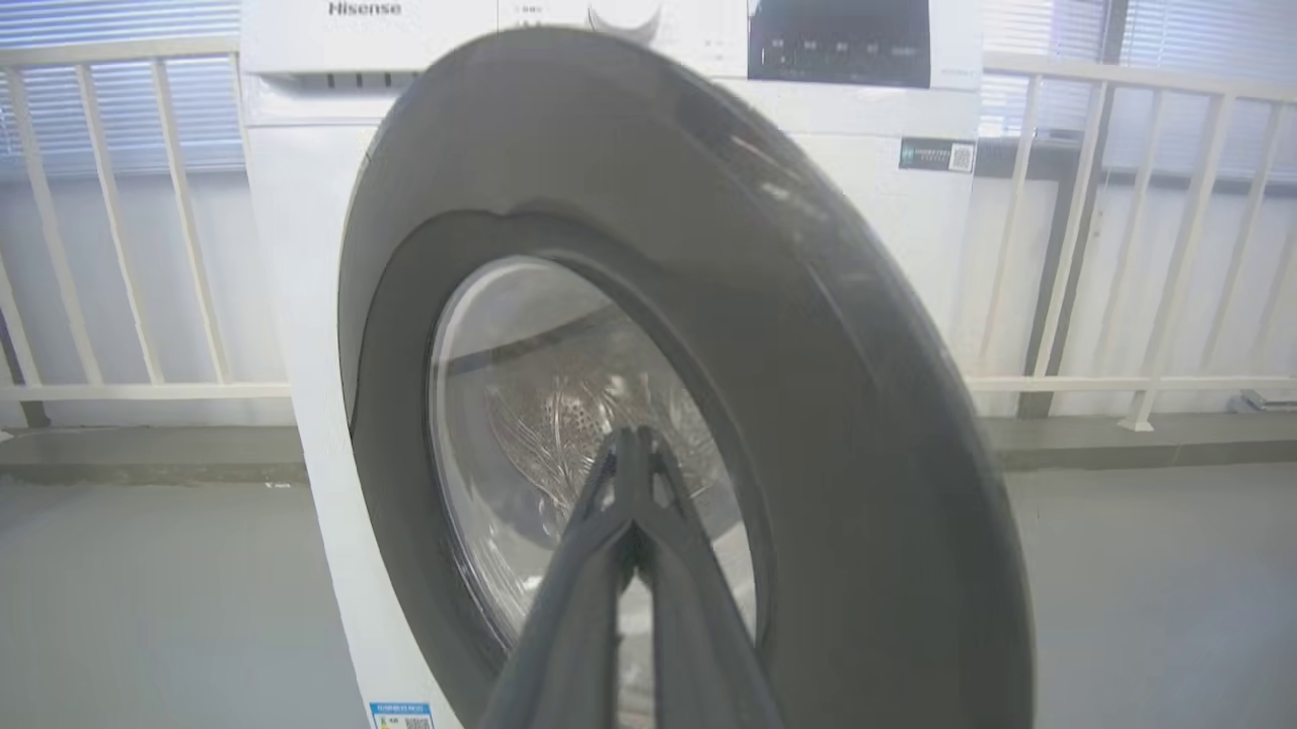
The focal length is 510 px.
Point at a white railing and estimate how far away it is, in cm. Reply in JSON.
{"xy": [155, 52], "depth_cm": 93.1}
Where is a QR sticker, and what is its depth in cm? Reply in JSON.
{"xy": [961, 150], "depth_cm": 39.6}
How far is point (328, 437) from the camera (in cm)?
44.7
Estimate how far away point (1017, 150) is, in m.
1.179
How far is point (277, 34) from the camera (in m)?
0.364
